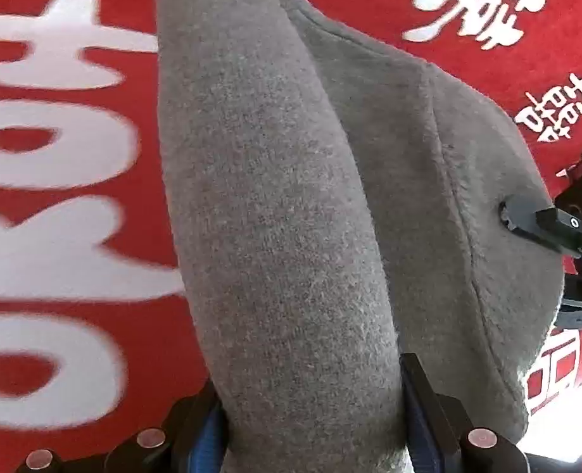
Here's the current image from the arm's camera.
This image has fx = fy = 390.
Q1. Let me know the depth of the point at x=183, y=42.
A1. 9.8 cm

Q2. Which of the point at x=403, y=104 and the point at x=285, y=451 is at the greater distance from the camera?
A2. The point at x=403, y=104

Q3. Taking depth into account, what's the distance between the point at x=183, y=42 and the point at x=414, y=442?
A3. 12.3 cm

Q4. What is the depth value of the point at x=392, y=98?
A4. 15.9 cm

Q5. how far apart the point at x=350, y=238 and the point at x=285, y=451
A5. 5.5 cm

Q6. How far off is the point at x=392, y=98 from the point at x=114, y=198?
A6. 15.5 cm

